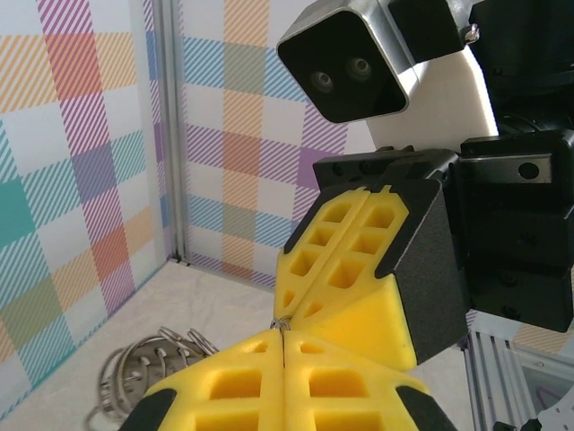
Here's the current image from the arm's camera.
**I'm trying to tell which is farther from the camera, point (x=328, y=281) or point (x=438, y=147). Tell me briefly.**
Point (x=438, y=147), by depth.

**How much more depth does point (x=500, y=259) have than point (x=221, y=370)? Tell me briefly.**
Estimated 6.0 cm.

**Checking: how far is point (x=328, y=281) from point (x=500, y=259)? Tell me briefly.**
Estimated: 6.9 cm.

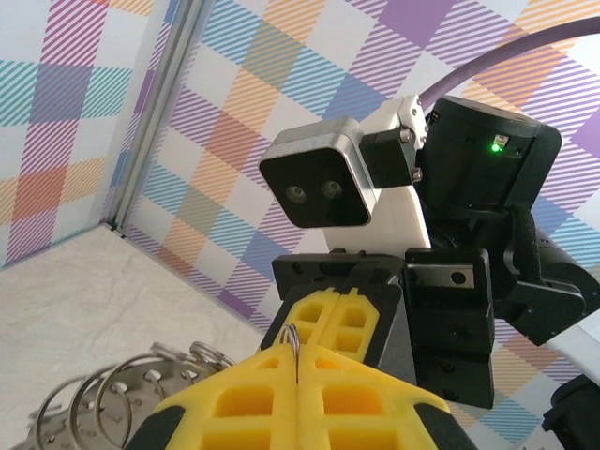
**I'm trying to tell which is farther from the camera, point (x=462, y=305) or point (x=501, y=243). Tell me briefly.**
Point (x=501, y=243), by depth.

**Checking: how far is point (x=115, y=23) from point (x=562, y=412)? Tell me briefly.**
Estimated: 74.8 cm.

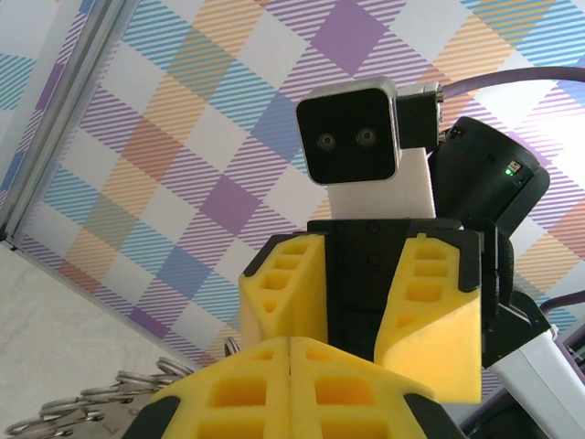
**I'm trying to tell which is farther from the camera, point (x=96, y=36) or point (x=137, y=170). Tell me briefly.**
Point (x=137, y=170), by depth.

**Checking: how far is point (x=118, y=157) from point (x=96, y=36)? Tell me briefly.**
Estimated: 20.3 cm.

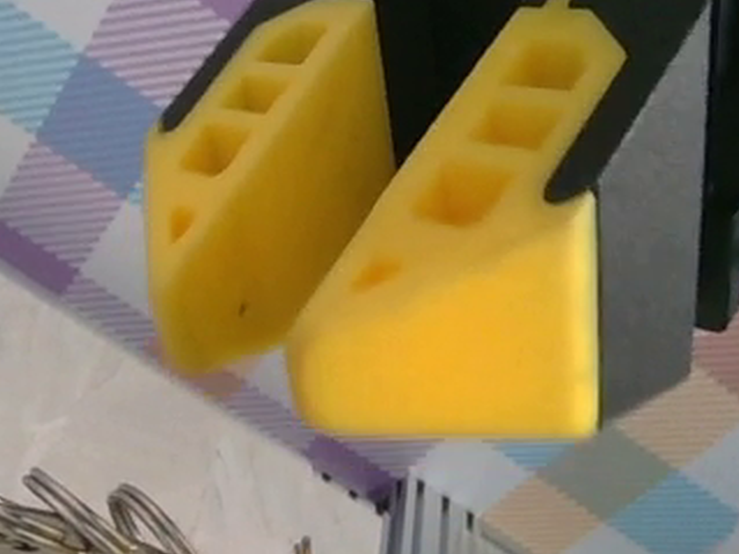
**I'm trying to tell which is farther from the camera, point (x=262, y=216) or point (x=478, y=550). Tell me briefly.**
Point (x=478, y=550), by depth.

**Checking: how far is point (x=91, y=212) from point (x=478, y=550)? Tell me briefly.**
Estimated: 45.7 cm.

